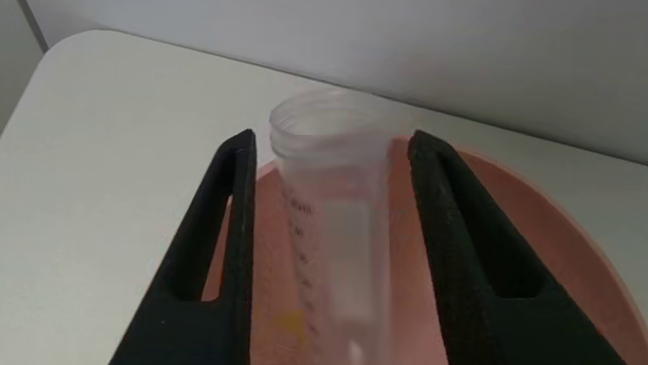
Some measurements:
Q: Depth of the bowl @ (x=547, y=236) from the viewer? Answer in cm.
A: 17.5
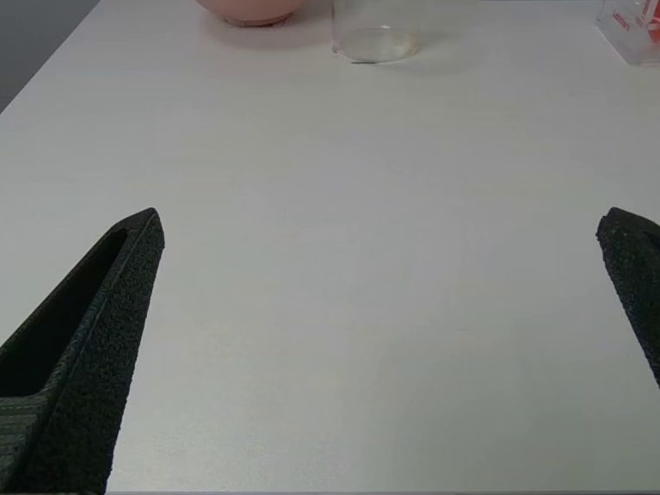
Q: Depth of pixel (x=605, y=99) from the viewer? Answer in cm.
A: 39.6
